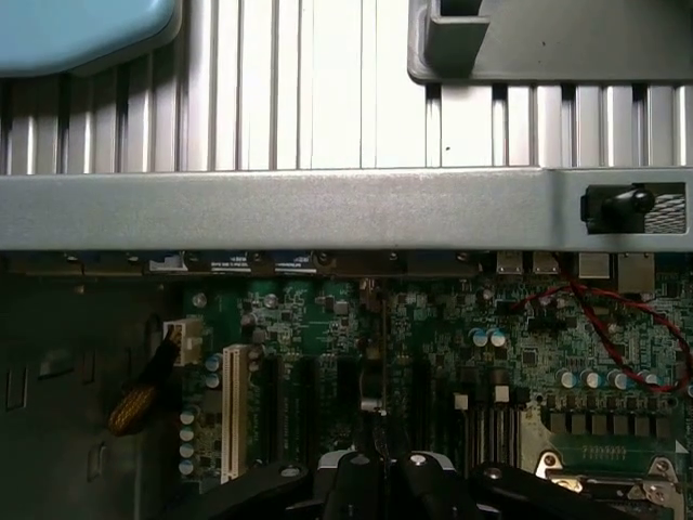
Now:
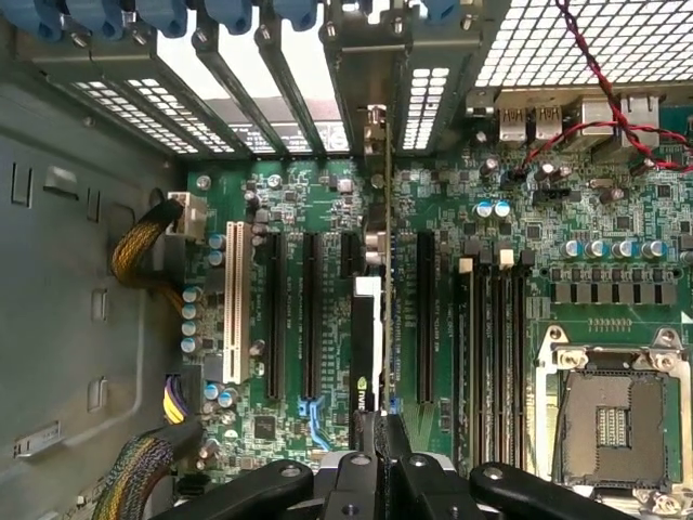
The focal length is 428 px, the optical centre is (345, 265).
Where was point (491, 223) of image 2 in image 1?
[486, 349]
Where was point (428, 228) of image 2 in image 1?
[424, 352]
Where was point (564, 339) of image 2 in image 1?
[558, 466]
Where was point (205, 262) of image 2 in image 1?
[202, 381]
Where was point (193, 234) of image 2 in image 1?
[189, 360]
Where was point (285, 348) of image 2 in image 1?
hidden
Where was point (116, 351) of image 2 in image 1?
[114, 498]
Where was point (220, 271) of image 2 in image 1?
[217, 393]
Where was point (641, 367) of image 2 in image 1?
[635, 497]
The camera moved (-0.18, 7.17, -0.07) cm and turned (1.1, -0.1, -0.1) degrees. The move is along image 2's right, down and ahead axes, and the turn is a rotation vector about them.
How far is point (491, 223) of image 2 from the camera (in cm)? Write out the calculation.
Same point in image 1: (486, 349)
Lens distortion: small
Without the rotation = (486, 349) rotated by (-1.1, 0.1, 0.1) degrees = (487, 358)
Parallax in y = 358 - 223 = 135 px
Pixels from centre = 358 - 265 = 93 px
Depth = (focal length * move down - pixels from centre * move ahead) / parallax = (428 * 7.17 - 93 * (-0.07)) / 135 = (3068.76 - (-6.51)) / 135 = 3075.27 / 135 = 22.8 cm
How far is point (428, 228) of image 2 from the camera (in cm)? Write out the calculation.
Same point in image 1: (424, 352)
Lens distortion: small
Without the rotation = (424, 352) rotated by (-1.1, 0.1, 0.1) degrees = (425, 361)
Parallax in y = 361 - 228 = 133 px
Pixels from centre = 361 - 265 = 96 px
Depth = (focal length * move down - pixels from centre * move ahead) / parallax = (428 * 7.17 - 96 * (-0.07)) / 133 = (3068.76 - (-6.72)) / 133 = 3075.48 / 133 = 23.1 cm
